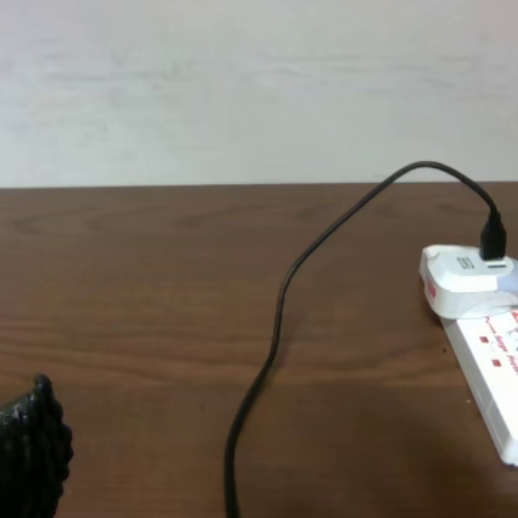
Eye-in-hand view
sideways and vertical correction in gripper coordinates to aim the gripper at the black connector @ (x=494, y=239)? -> To line the gripper up with the black connector @ (x=494, y=239) in its own frame, it should move 14.7cm to the right and 5.6cm down.
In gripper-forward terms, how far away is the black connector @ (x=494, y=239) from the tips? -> 23.8cm more.
